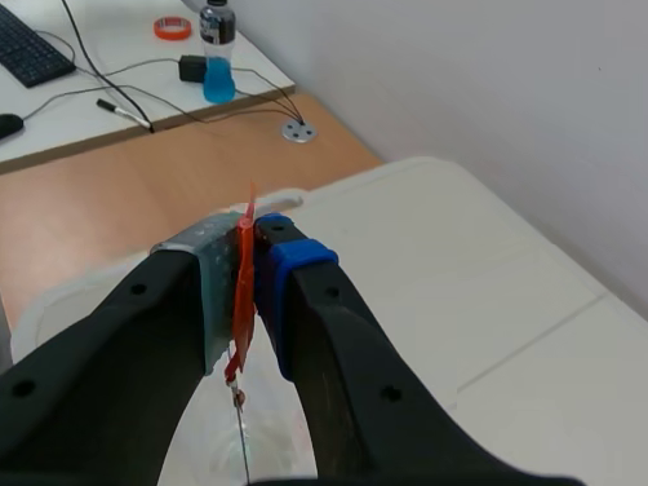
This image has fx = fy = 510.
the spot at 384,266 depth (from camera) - 0.54 meters
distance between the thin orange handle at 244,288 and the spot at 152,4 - 1.44 meters
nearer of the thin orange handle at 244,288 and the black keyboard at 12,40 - The thin orange handle
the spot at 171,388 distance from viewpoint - 0.09 meters
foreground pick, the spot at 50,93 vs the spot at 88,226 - The spot at 88,226
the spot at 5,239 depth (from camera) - 0.76 meters
